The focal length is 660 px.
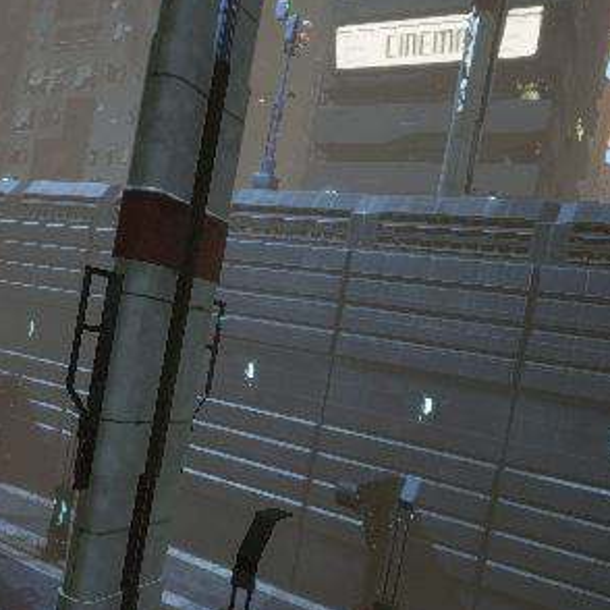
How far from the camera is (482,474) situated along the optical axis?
19.8 metres

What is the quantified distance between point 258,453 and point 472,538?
7.75 metres

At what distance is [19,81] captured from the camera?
2110 inches

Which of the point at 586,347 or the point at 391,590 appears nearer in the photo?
the point at 586,347

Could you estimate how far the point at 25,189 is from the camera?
31485 mm

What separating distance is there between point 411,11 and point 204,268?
28739 mm

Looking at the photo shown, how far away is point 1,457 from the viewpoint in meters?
28.5

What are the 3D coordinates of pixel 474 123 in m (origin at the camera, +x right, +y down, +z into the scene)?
(5.96, -6.36, 25.21)

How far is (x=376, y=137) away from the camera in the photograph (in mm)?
36023

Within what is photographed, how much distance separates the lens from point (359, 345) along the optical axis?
72.6ft

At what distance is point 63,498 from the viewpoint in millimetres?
20640

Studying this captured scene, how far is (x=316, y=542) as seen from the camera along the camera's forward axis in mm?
21945

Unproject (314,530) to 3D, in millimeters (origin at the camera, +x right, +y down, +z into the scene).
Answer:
(267, 7669, 21818)

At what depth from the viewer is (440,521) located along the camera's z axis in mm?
20087

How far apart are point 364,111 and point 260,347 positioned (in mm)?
17727

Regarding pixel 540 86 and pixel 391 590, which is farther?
pixel 540 86

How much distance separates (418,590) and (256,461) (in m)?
6.99

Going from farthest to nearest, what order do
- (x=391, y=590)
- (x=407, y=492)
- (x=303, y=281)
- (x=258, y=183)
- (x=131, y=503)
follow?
(x=258, y=183), (x=303, y=281), (x=391, y=590), (x=407, y=492), (x=131, y=503)

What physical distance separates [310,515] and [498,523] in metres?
6.14

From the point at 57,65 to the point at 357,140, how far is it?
93.0 ft

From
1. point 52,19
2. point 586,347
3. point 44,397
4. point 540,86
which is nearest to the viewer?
point 586,347

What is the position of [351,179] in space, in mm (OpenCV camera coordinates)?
(2319, -6437, 36312)

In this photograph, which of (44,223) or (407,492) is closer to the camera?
(407,492)
